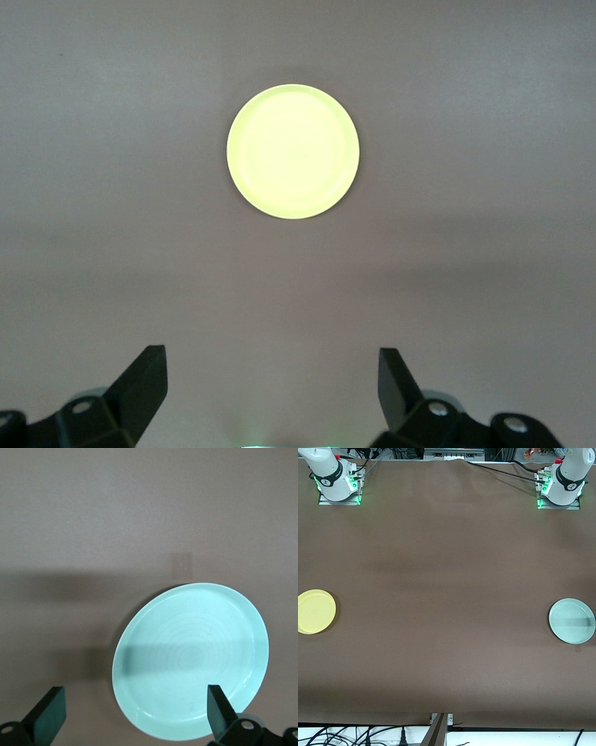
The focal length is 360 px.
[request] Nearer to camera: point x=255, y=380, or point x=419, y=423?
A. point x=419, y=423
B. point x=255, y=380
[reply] A. point x=419, y=423
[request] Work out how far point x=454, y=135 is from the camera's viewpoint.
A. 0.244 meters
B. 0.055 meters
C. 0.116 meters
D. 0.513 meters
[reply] D. 0.513 meters
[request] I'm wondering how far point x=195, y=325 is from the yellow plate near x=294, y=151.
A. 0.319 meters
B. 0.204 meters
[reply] A. 0.319 meters
